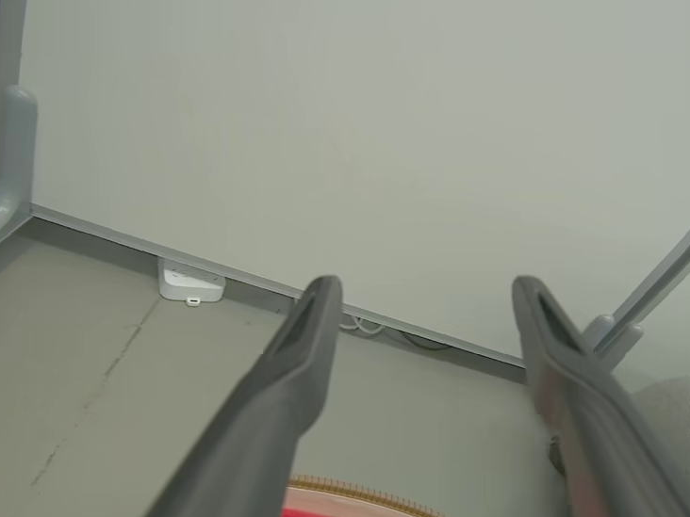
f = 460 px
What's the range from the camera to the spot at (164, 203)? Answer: 720 mm
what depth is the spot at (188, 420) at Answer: 637 mm
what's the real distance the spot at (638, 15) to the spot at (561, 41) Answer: 102 mm
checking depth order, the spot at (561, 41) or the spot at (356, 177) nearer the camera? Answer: the spot at (561, 41)
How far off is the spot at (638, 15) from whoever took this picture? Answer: 512 mm
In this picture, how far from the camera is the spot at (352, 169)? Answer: 666 mm
